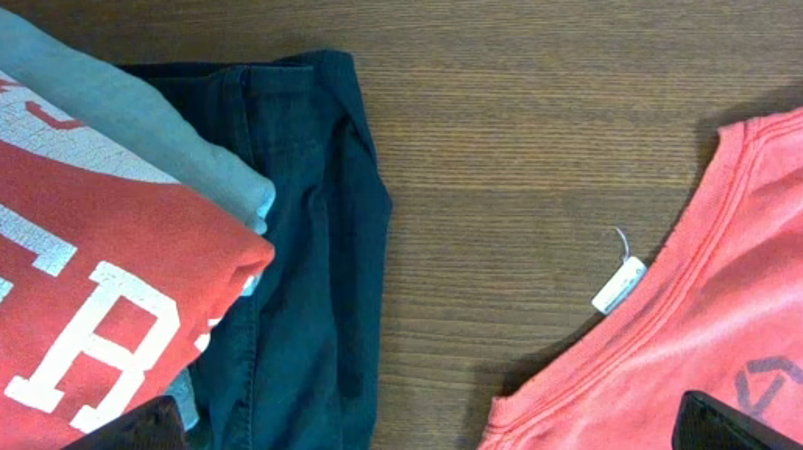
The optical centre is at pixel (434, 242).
1. Describe the white tag's position with the gripper's fingertips as the reference point: three values x, y, z in cm, camera axes x forward, y left, z up.
[15.9, -9.8, 1.6]
